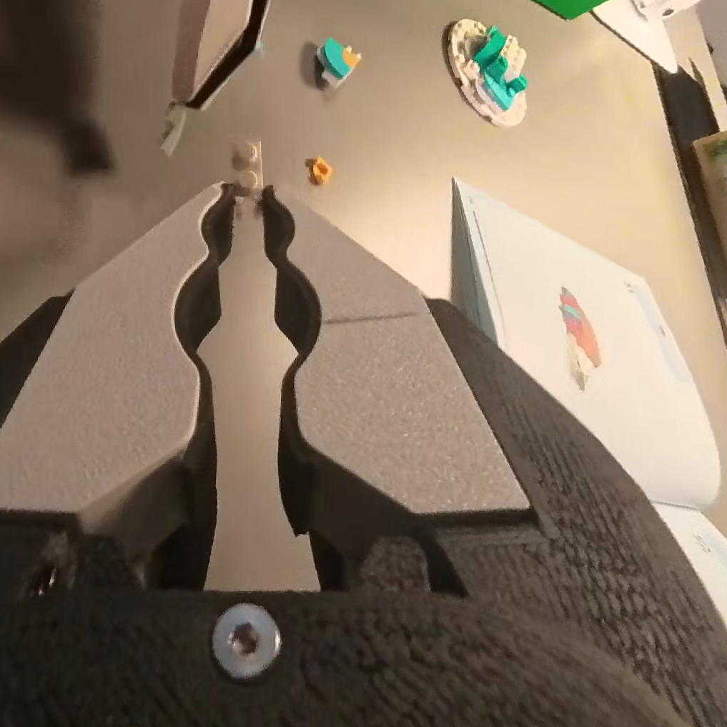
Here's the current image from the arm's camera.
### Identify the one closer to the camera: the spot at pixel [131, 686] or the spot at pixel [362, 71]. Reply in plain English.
Pretty sure it's the spot at pixel [131, 686].

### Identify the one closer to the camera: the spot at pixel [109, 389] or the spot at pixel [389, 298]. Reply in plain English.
Pretty sure it's the spot at pixel [109, 389].

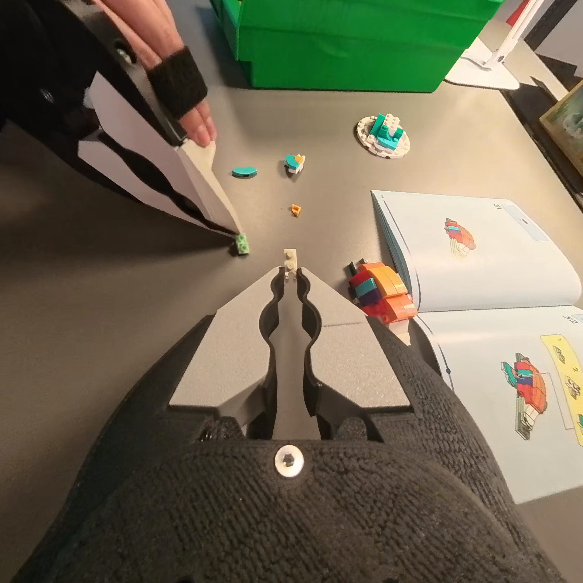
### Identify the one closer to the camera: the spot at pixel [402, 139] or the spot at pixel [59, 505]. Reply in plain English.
Pretty sure it's the spot at pixel [59, 505].

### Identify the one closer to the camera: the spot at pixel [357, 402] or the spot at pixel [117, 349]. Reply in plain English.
Pretty sure it's the spot at pixel [357, 402].

